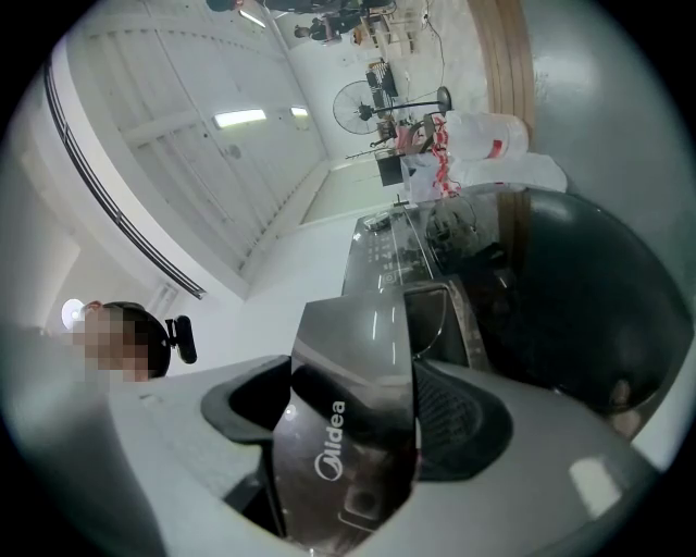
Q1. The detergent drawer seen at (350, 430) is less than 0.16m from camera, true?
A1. yes

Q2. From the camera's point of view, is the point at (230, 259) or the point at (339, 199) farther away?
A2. point at (339, 199)

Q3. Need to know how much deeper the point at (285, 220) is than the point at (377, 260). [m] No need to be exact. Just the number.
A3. 2.2

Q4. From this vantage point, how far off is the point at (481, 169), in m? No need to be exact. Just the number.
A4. 0.4

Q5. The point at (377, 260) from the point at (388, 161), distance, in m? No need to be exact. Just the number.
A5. 2.2

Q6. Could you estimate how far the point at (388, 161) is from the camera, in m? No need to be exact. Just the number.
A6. 1.8

